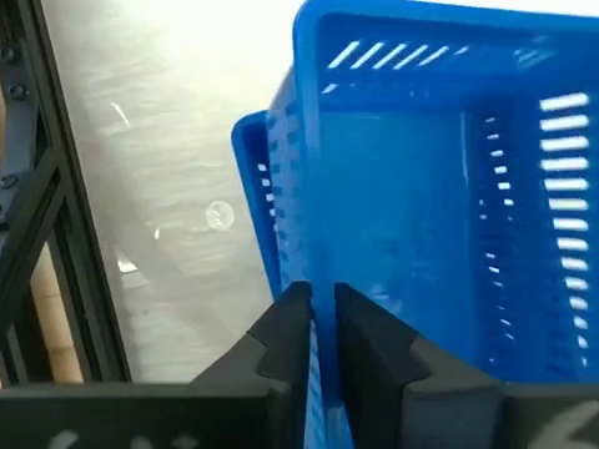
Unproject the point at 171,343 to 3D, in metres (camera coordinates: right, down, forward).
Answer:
(-0.079, 0.074, 0.245)

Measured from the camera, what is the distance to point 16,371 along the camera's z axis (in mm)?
243

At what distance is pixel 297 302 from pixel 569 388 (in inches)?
2.27

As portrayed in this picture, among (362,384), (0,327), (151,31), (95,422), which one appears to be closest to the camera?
(95,422)

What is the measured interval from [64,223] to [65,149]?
0.045m

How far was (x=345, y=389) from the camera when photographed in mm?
84

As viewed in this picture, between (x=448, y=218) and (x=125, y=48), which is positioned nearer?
(x=448, y=218)

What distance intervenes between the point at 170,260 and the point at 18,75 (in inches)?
5.39

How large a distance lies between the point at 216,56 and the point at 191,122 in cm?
3.9

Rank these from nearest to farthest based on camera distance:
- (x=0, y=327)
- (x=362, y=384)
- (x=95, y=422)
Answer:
1. (x=95, y=422)
2. (x=362, y=384)
3. (x=0, y=327)

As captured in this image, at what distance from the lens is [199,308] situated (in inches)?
9.42

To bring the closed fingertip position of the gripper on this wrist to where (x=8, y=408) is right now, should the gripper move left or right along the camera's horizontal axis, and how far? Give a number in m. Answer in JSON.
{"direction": "left", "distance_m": 0.030}

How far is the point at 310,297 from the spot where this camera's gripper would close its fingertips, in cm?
1.8

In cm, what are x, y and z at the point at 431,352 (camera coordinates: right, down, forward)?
(2.2, 2.1, 6.7)

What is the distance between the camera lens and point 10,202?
0.621ft

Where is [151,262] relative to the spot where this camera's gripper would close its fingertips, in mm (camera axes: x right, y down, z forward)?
(-96, 3, 133)

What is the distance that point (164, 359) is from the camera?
247 millimetres

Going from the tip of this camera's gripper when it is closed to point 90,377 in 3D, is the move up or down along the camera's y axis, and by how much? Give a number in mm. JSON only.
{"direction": "down", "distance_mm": 71}

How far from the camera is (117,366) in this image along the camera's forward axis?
0.235 meters

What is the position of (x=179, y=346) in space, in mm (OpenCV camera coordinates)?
(-74, 75, 244)

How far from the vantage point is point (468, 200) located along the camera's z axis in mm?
174

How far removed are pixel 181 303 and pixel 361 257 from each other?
0.130 meters

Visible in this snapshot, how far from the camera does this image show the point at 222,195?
0.230 meters

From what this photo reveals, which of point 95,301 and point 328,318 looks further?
point 95,301

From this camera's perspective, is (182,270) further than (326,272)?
Yes

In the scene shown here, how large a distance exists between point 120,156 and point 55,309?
10.6cm

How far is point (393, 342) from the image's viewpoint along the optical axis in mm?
70
